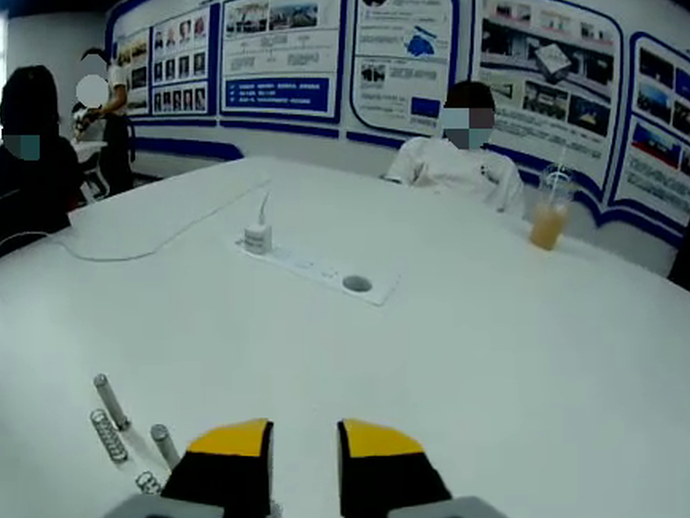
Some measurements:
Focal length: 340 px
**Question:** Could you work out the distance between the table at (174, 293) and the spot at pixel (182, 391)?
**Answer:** About 6.6 inches apart.

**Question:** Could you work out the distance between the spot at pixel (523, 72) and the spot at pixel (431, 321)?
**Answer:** About 73.2 inches apart.

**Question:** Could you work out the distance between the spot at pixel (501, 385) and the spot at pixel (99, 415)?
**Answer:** About 15.3 inches apart.

